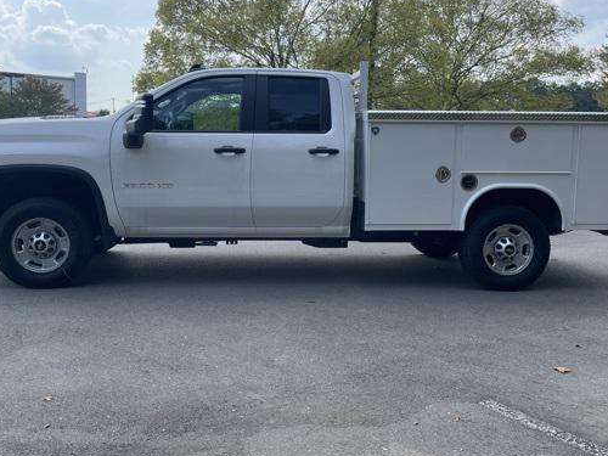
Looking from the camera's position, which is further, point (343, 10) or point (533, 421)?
point (343, 10)

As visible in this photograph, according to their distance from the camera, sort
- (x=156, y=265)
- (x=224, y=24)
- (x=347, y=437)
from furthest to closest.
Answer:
(x=224, y=24) → (x=156, y=265) → (x=347, y=437)

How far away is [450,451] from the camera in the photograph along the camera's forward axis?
3.46 metres

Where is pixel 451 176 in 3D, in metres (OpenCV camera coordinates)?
(1.47, -0.51, 6.74)

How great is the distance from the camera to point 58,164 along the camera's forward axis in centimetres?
637

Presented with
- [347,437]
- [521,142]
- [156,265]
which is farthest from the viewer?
[156,265]

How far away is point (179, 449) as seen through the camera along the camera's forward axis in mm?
3429

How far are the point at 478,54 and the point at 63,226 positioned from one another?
22967mm

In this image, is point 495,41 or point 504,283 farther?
point 495,41

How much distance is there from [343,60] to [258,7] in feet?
11.3

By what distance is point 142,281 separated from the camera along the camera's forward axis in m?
7.21

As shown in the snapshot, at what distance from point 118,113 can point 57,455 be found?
4.00 m

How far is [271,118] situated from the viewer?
6659mm

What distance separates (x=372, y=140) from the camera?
21.8ft

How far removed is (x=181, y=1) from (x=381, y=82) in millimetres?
7501

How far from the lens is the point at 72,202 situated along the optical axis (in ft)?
22.1

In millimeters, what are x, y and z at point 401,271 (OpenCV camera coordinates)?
(1167, 521, 8070)

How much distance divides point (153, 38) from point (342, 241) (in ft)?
62.1

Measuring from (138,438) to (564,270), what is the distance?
6.35 m

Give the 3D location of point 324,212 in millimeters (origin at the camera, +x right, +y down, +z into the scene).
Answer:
(200, -159, 6729)

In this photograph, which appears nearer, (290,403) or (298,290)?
(290,403)

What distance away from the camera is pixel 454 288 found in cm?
719

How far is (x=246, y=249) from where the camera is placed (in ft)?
30.9
